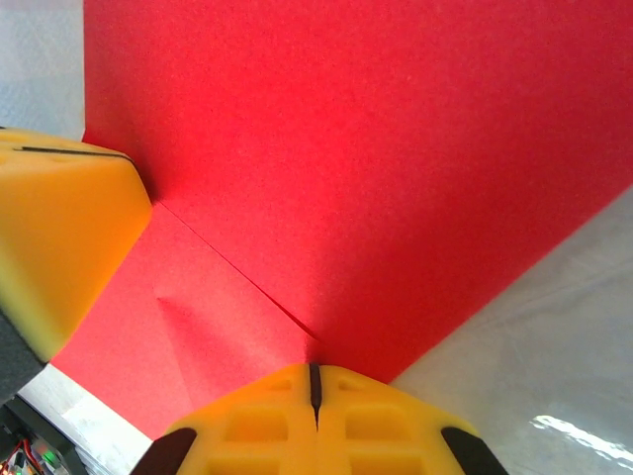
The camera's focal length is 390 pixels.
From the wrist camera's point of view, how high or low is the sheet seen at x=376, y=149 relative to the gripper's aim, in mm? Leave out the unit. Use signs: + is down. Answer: -59
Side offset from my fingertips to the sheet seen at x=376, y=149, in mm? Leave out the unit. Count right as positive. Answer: 8
